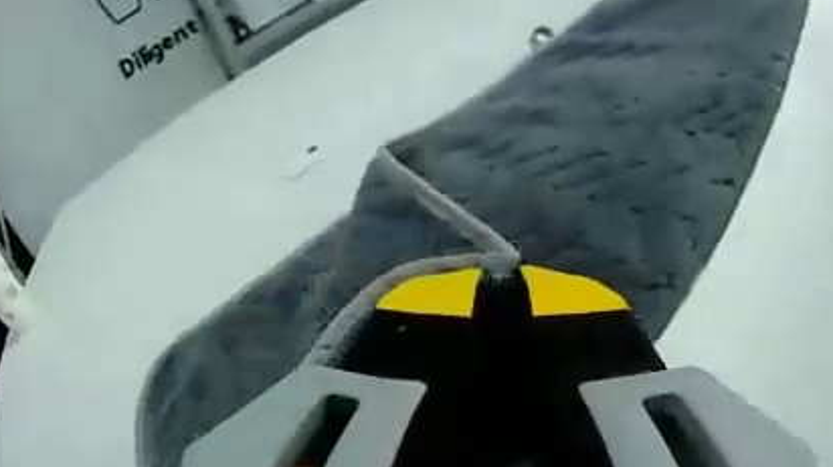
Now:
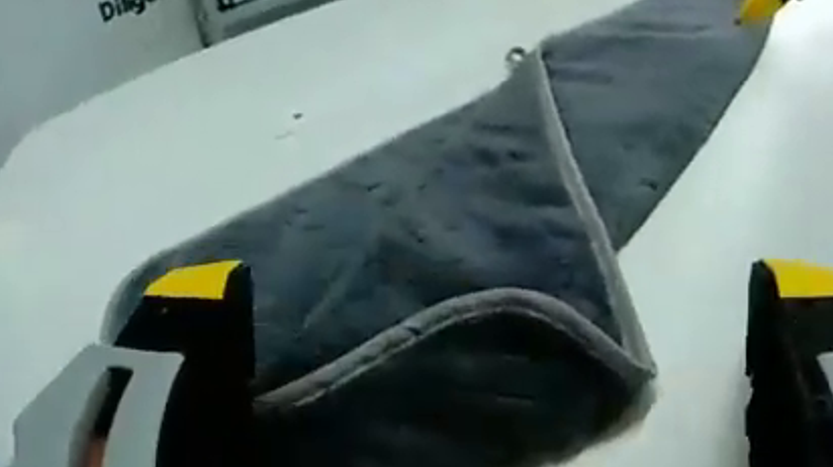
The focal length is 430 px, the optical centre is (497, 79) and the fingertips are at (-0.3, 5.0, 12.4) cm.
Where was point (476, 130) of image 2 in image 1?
[503, 136]
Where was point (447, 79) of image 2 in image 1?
[469, 73]
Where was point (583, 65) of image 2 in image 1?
[619, 34]
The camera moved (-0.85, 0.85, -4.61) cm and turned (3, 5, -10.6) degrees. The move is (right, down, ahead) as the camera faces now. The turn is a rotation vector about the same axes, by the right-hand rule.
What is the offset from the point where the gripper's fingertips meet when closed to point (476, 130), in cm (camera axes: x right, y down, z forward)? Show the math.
In image 1: (503, 136)
Lens distortion: small
Without the rotation = (503, 136) rotated by (-3, -5, 10.6) degrees = (453, 156)
Parallax in y = 156 - 130 = 26 px
Pixels from centre = 156 - 79 = 77 px
Depth = (focal length * move down - pixels from centre * move ahead) / parallax = (430 * 0.85 - 77 * (-4.61)) / 26 = (365.5 - (-354.97)) / 26 = 720.47 / 26 = 27.7 cm
Right of the camera = (x - centre x) * depth / focal length = (476 - 497) * 27.7 / 430 = -1.4 cm
Down from the camera = (y - centre y) * depth / focal length = (130 - 79) * 27.7 / 430 = 3.3 cm
Offset = (right, down, depth) - fingertips = (-1.4, 3.3, 27.7) - (-0.3, 5.0, 12.4) = (-1.1, -1.7, 15.3) cm
Between the fingers? no
